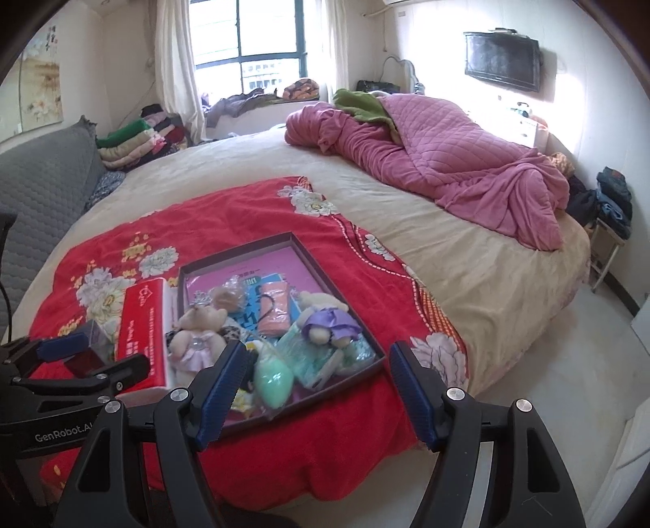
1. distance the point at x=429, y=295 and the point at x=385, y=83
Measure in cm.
344.9
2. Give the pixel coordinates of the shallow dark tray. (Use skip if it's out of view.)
x=276, y=258
